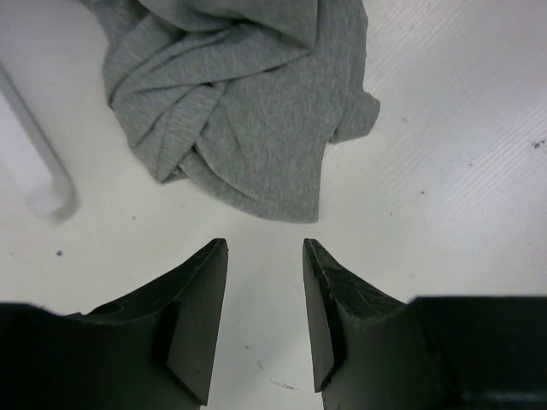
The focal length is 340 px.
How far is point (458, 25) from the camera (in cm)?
25.4
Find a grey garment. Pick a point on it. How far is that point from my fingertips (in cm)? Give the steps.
Where the fingertips would meet: at (262, 246), depth ≈ 14.9 cm
Grey garment: at (231, 93), depth ≈ 24.4 cm
Forward = object depth − fingertip depth = 24.4 − 14.9 = 9.5 cm
Right of the fingertips ≈ -2.7 cm
Down from the fingertips ≈ -10.1 cm
Total distance = √(forward² + right² + down²) = √(9.5² + (-2.7)² + (-10.1)²) = 14.1 cm
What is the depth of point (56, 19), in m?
0.270
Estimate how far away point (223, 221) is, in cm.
28.4
